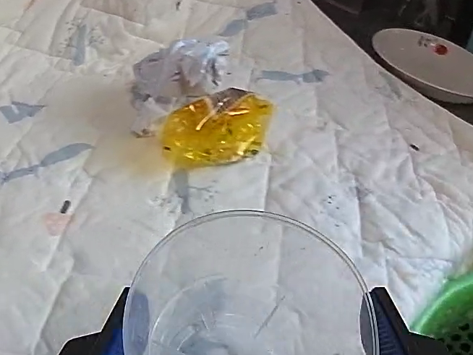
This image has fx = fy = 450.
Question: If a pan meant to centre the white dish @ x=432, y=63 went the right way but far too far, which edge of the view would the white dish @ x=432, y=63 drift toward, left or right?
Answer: left

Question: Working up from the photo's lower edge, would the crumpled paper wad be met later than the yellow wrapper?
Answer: yes

